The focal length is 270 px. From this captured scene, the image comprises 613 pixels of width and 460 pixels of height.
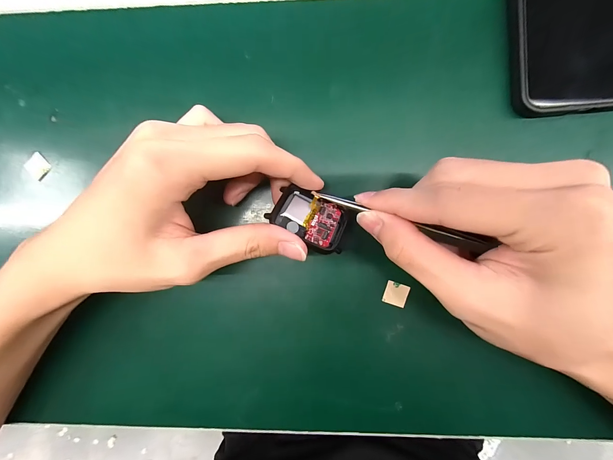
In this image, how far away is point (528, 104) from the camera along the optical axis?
0.167 m

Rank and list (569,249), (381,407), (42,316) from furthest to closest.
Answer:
1. (381,407)
2. (42,316)
3. (569,249)

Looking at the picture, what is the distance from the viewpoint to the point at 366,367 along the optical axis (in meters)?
0.185

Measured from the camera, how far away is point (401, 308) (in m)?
0.184

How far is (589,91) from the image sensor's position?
6.48 inches

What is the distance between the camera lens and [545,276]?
11.1cm

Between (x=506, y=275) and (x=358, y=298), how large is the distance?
0.087 metres

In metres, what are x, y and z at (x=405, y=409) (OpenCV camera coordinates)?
(0.069, 0.125, 0.186)

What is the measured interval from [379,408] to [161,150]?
8.10 inches

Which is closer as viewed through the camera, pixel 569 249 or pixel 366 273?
pixel 569 249

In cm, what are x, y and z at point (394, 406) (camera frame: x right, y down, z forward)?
(6.1, 12.3, 18.5)

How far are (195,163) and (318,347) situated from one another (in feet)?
0.468

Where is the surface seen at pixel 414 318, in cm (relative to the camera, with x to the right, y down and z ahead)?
(7.4, 6.1, 18.3)

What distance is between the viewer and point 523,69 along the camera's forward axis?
0.166 m

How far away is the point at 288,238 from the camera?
14.4cm

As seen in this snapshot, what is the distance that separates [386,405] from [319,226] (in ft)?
0.442

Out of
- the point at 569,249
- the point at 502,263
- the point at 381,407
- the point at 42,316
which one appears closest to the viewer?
the point at 569,249

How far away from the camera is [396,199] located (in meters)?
0.142

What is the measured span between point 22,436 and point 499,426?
66.04 inches

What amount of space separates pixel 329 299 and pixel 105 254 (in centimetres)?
13.3

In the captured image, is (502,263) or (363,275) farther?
(363,275)

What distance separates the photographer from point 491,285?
0.402ft

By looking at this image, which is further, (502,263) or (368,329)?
(368,329)
